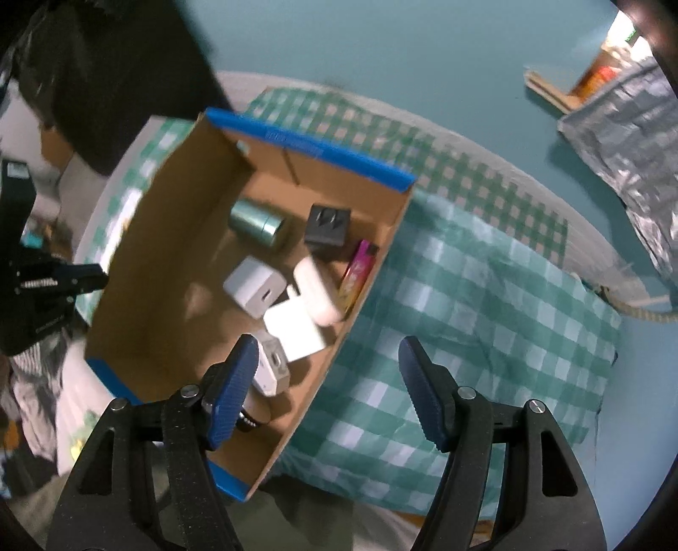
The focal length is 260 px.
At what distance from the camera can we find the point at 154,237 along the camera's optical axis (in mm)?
241

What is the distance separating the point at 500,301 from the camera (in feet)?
0.887

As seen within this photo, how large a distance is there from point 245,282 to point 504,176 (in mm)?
780

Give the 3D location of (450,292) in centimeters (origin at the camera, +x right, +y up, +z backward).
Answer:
(14.1, -2.1, -27.8)

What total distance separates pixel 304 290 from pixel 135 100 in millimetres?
866

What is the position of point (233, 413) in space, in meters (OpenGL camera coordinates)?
(-0.035, -0.051, -0.082)

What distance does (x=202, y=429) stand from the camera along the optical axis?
63 millimetres

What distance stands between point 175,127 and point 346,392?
496mm

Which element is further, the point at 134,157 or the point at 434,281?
the point at 134,157

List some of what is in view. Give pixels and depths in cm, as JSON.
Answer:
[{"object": "cardboard box", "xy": [140, 237], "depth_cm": 22.0}]

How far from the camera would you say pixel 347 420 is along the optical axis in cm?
26.1

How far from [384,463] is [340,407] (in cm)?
9.6

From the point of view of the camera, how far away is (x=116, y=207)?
0.335 metres

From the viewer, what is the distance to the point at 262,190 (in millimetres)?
313

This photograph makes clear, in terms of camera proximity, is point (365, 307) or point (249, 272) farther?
point (365, 307)

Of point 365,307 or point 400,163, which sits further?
point 400,163

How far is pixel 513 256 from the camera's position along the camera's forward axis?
0.910ft

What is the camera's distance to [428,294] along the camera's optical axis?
0.280m
